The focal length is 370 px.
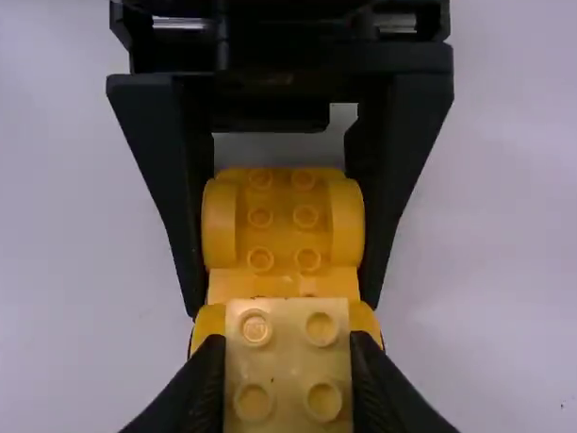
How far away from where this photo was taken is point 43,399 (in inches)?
5.01

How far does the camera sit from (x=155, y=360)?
0.439ft

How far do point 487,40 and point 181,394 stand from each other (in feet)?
0.821

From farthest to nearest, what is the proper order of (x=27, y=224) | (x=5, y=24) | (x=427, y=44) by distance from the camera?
1. (x=5, y=24)
2. (x=27, y=224)
3. (x=427, y=44)

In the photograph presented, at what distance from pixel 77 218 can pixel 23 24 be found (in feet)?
0.478

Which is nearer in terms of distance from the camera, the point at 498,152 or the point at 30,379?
the point at 30,379

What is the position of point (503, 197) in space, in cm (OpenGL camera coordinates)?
(9.9, 0.9, -16.8)

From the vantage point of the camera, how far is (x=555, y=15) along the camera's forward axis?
23.2 centimetres

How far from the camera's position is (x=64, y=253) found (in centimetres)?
15.3

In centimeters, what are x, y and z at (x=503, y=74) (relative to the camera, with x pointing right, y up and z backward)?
(12.2, 8.0, -20.7)

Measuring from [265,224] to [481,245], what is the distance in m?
0.097

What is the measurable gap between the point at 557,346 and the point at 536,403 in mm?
24

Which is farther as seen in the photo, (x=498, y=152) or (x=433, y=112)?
(x=498, y=152)

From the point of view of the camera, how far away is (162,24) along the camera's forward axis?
0.104 meters

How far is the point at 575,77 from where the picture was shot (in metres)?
0.206

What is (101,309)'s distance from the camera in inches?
5.58

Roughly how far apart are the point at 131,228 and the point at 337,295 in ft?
0.308

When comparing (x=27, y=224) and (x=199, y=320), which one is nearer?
(x=199, y=320)

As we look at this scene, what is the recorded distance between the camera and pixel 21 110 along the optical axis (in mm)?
188

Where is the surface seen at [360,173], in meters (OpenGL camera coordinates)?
(0.026, 0.015, -0.132)

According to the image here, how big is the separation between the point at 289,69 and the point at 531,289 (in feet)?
0.424

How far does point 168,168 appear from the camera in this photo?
0.350 feet

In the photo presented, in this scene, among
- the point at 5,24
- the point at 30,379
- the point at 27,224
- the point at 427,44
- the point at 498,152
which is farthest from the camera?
the point at 5,24
